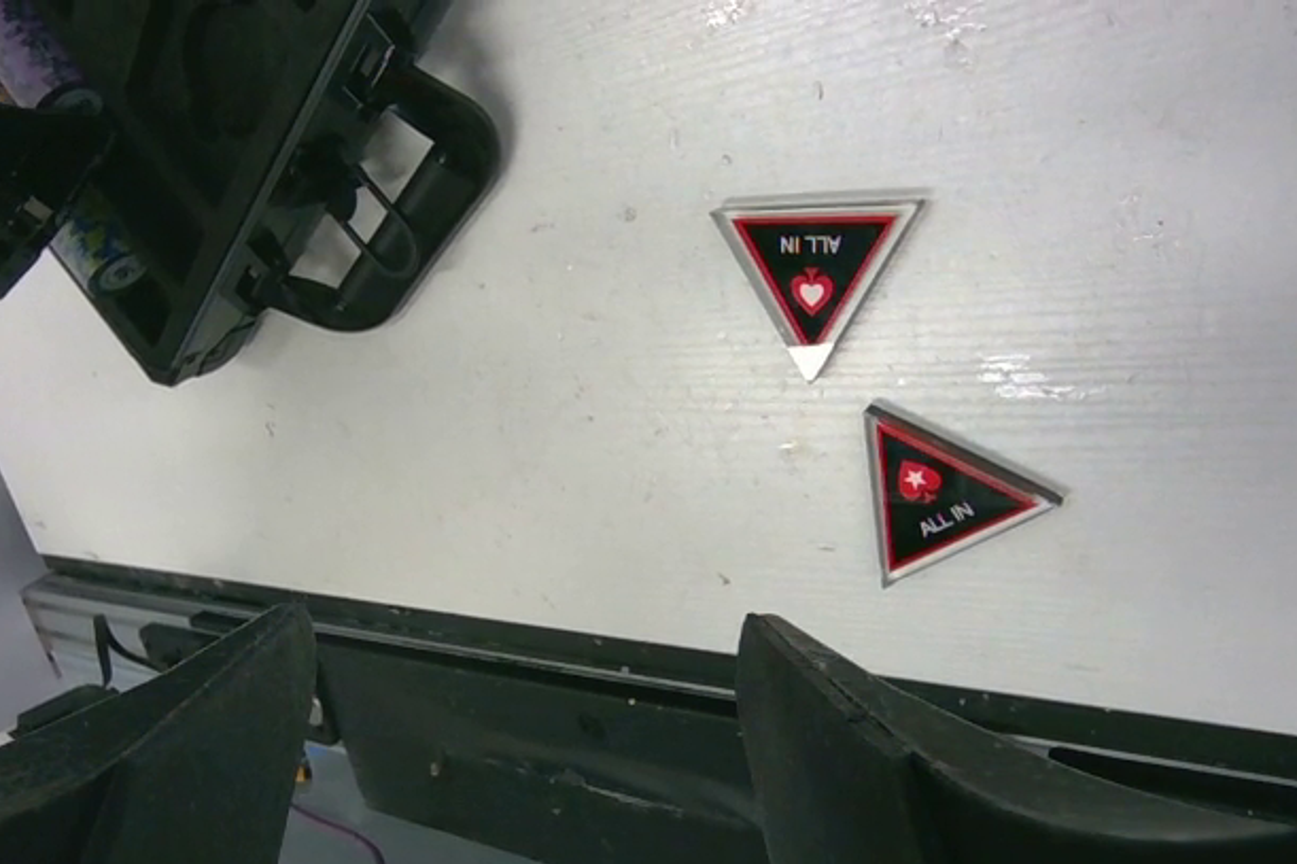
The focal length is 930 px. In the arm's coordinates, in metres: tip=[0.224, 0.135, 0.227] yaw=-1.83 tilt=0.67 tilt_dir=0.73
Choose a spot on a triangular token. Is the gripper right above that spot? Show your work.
Triangular token: pixel (814, 245)
Where the gripper would land: (893, 291)
Gap right in the picture ~ -0.028 m
Gap up in the picture ~ 0.012 m
Picture right, in the arm's axes = (cos(yaw), sin(yaw)) = (cos(-1.83), sin(-1.83)) = (-0.256, -0.967)
Picture up, in the arm's axes = (-sin(yaw), cos(yaw)) = (0.967, -0.256)
Move = gap right * picture right + gap up * picture up = -0.028 * (-0.256, -0.967) + 0.012 * (0.967, -0.256) = (0.019, 0.024) m
Target = tip + move = (0.224, 0.135) + (0.019, 0.024) = (0.243, 0.159) m
Length of the move = sqrt(0.019**2 + 0.024**2) = 0.031 m
Lined up (within 0.02 m)? 0.031 >= 0.02, so no
